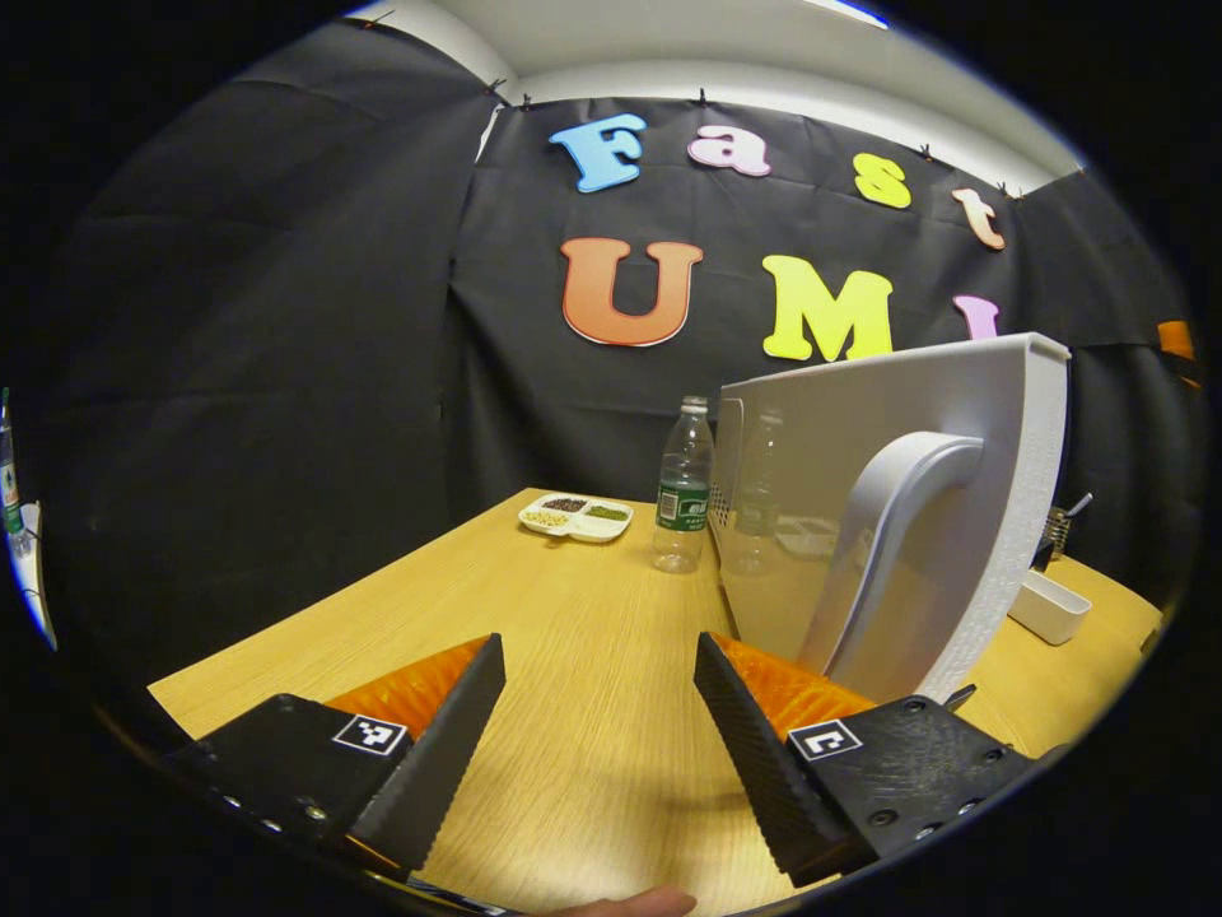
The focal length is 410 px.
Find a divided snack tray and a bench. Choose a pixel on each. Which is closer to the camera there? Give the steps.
Divided snack tray: pixel (575, 516), depth ≈ 56.8 cm
Bench: pixel (518, 611), depth ≈ 32.4 cm
Depths: 32.4 < 56.8
Closer: bench
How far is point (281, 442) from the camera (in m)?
0.486
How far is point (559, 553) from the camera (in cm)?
46.5
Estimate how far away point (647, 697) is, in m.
0.225
